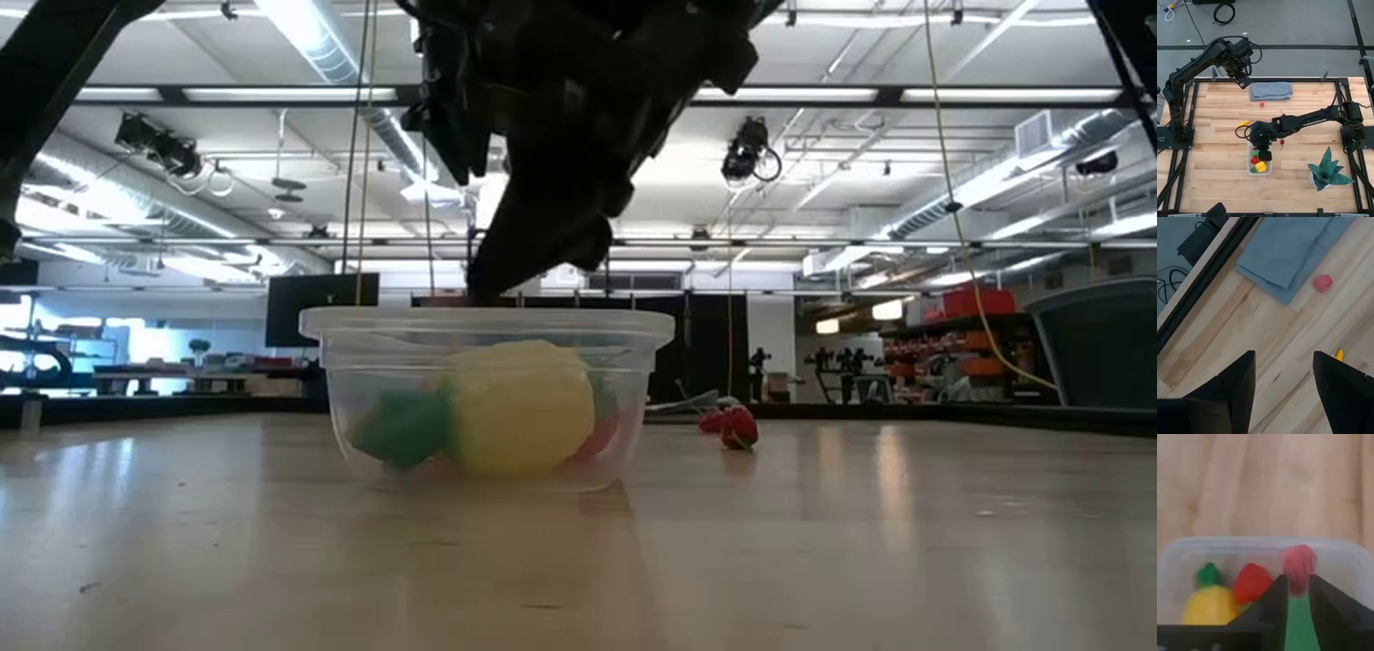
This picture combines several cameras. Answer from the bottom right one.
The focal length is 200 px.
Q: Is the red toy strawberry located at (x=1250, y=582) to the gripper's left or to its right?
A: left
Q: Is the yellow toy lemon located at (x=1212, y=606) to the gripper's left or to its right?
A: left
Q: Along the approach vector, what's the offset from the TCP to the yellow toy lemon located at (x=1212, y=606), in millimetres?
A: 32 millimetres
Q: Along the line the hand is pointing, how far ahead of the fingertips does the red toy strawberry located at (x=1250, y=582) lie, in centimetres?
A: 4.5 centimetres
